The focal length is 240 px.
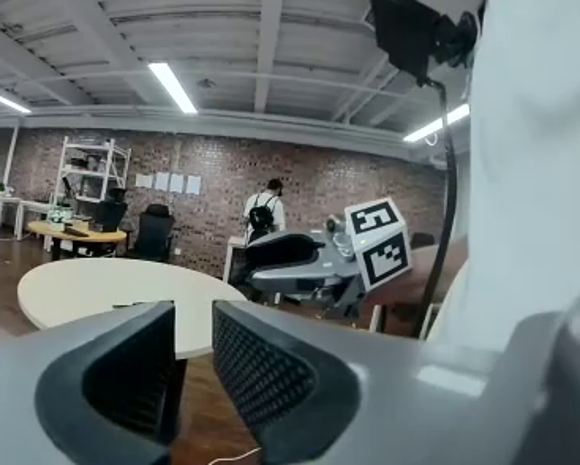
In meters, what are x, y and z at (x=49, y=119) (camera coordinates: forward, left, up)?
(2.124, 3.553, 1.684)

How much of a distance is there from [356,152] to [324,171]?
501mm

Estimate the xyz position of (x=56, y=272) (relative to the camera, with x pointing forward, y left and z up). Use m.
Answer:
(0.601, 0.821, -0.192)

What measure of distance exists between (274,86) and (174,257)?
2384 millimetres

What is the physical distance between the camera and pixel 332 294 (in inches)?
10.51

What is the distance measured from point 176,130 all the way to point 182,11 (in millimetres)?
1619

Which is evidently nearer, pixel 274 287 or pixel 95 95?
pixel 274 287

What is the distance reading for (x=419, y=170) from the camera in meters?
3.298

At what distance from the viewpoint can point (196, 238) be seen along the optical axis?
9.302 feet

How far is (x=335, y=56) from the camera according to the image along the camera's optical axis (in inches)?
72.53

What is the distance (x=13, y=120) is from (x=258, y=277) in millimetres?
5010

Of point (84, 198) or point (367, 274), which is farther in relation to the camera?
point (84, 198)

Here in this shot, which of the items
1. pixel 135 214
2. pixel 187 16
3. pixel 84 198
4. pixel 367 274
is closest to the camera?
pixel 367 274

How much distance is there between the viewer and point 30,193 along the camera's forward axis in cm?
223.5

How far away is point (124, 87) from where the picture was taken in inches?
83.01

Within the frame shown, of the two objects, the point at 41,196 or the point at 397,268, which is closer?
the point at 397,268

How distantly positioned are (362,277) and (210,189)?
282.2 centimetres

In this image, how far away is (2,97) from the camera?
3.717 ft

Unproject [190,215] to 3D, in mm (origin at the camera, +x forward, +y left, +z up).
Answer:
(2797, 1220, 188)

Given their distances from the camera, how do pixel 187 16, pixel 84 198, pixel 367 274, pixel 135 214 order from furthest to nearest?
pixel 135 214, pixel 84 198, pixel 187 16, pixel 367 274

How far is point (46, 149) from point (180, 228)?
103.74 inches

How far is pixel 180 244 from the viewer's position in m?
2.808

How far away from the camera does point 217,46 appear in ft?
5.310
